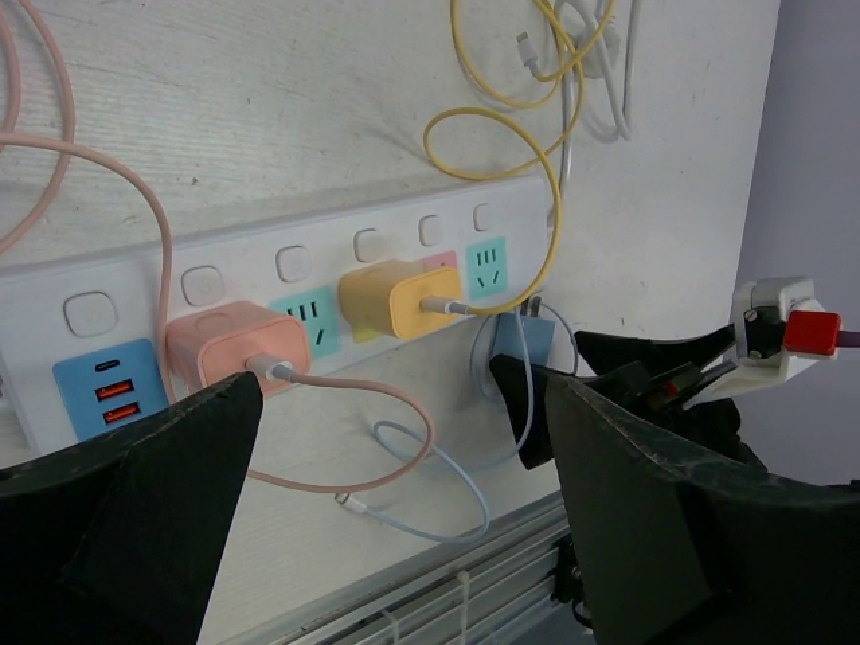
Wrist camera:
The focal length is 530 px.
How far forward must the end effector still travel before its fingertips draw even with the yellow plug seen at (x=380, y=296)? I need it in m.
0.076 m

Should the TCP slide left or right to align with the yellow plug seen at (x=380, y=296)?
left

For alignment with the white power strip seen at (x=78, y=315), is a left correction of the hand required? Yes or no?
yes

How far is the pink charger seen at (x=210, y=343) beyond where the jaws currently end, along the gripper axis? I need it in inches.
1.1 in

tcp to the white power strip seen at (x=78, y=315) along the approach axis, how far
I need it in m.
0.040 m

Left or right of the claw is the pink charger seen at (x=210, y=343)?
left

